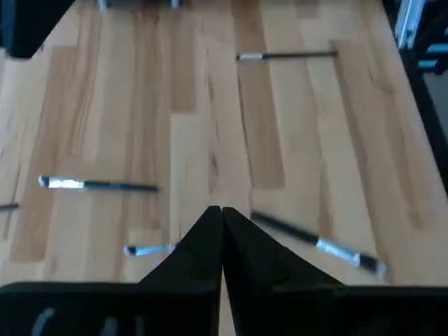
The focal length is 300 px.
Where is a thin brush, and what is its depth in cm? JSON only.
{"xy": [365, 261], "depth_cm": 31.1}
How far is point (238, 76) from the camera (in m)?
0.401
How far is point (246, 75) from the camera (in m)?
0.401
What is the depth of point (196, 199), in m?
0.341
